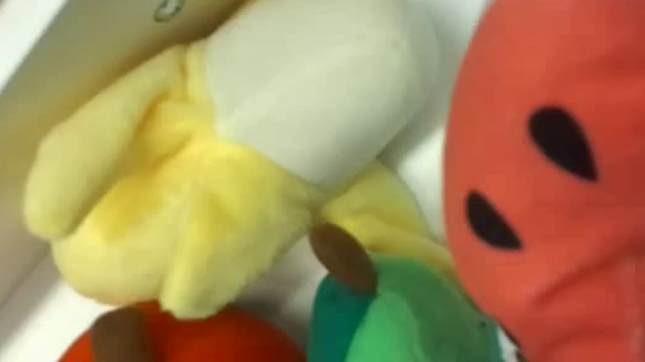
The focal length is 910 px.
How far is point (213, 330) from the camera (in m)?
0.256
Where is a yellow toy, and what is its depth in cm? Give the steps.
Position in the image: (214, 154)
Endpoints: (33, 166), (430, 88)
Span in the image = √((430 − 33)² + (166 − 88)²) = 405 px
True span ≈ 9.4 cm
Depth = focal length × true span ÷ span in the image = 910 × 9.4 ÷ 405 = 21.1 cm
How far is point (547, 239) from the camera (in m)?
0.129
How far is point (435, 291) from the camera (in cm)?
23.7
